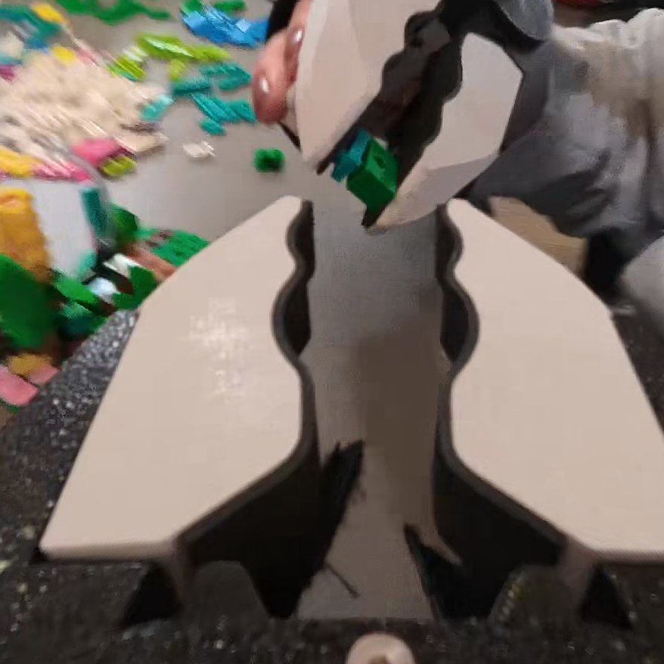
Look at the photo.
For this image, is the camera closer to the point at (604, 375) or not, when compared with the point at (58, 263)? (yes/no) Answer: Yes
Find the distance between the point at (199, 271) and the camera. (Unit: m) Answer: 0.103 meters
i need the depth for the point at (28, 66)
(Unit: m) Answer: 0.387 meters
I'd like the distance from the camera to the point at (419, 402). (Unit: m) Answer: 0.251 meters
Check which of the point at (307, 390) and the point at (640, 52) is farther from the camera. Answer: The point at (640, 52)
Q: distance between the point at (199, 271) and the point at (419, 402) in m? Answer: 0.163 meters
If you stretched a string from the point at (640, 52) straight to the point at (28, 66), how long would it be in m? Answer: 0.382 meters
